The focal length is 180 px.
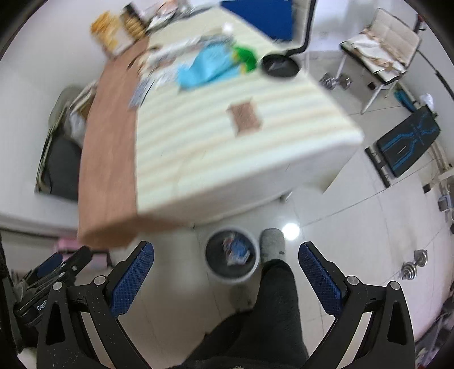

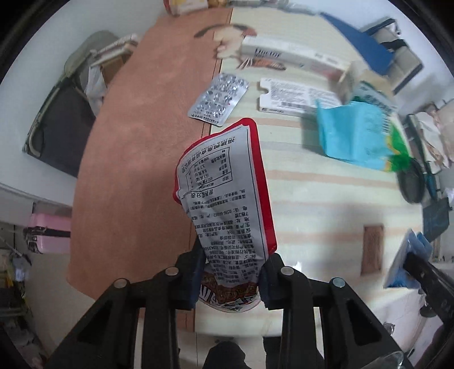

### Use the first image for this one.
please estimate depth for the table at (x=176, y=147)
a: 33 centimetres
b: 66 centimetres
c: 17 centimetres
a

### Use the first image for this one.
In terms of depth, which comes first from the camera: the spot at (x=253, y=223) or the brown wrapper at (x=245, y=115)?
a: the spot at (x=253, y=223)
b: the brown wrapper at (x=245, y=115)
b

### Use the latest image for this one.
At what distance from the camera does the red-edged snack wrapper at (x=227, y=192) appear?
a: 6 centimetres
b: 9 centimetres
b

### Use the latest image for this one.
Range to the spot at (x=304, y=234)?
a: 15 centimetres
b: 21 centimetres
b

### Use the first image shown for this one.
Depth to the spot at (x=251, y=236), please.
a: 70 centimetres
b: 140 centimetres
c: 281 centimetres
a

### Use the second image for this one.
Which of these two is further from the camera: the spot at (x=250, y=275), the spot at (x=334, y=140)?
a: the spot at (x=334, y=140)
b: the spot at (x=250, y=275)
a

